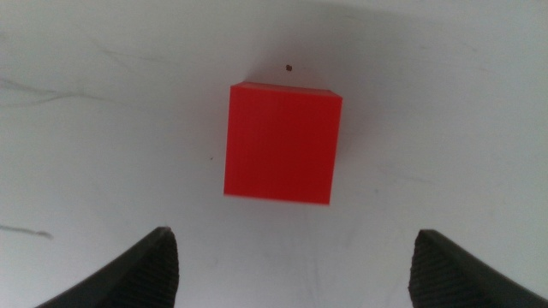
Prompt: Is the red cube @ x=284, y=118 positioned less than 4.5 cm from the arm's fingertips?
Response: No.

